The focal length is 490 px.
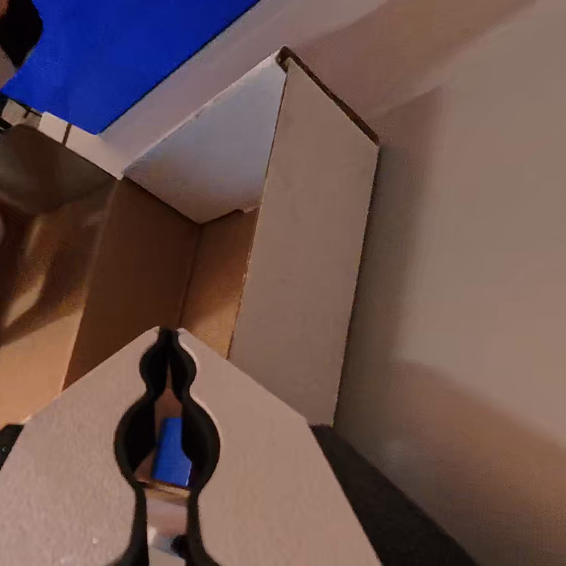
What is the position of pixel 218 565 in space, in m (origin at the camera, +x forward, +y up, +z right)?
(0.063, -0.040, -0.009)

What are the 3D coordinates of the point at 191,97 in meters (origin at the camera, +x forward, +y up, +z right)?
(0.353, 0.118, -0.067)

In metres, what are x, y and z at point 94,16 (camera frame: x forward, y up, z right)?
(0.344, 0.169, -0.128)

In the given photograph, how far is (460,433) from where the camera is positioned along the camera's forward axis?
141 mm

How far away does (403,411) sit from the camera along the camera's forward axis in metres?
0.15

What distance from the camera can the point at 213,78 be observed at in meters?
0.34

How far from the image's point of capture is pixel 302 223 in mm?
169

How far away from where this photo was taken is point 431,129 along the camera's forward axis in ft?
0.65

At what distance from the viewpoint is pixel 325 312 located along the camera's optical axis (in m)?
0.17

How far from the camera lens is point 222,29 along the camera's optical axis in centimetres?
35.4

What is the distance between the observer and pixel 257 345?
146mm

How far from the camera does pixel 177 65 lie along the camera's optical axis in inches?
15.21

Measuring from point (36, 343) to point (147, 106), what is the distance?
247 mm
